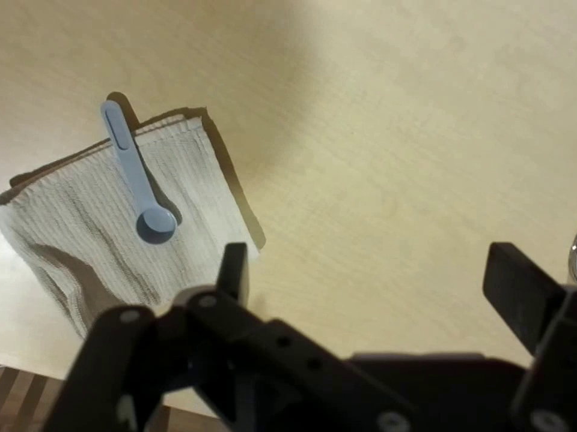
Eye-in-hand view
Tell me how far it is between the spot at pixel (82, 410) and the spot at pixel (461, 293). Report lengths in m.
0.596

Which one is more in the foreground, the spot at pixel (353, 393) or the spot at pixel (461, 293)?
spot at pixel (353, 393)

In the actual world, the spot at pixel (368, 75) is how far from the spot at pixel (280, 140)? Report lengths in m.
0.113

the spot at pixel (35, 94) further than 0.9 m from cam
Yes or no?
no

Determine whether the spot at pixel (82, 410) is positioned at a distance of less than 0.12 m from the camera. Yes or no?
yes

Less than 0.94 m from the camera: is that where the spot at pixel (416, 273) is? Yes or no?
yes

